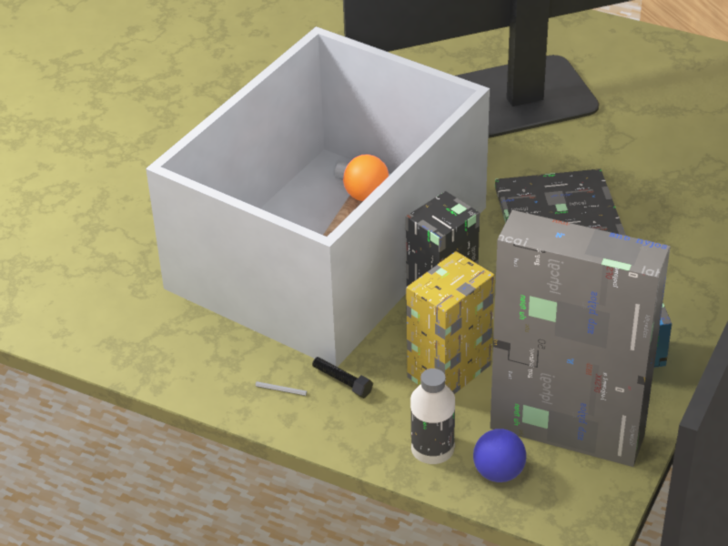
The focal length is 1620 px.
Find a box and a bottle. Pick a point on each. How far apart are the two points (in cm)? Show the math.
Box: at (575, 335), depth ≈ 194.1 cm
Bottle: at (432, 419), depth ≈ 200.9 cm
Difference in the image plane ≈ 19.9 cm
Depth difference = 200.9 − 194.1 = 6.8 cm
Total distance = √(difference in the image plane² + depth difference²) = √(19.9² + 6.8²) = 21.0 cm
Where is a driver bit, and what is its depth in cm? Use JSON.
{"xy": [281, 389], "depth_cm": 216.4}
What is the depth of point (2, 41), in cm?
280.5
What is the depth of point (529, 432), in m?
2.084
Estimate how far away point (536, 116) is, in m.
2.588
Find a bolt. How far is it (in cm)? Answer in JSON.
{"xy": [346, 378], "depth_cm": 215.9}
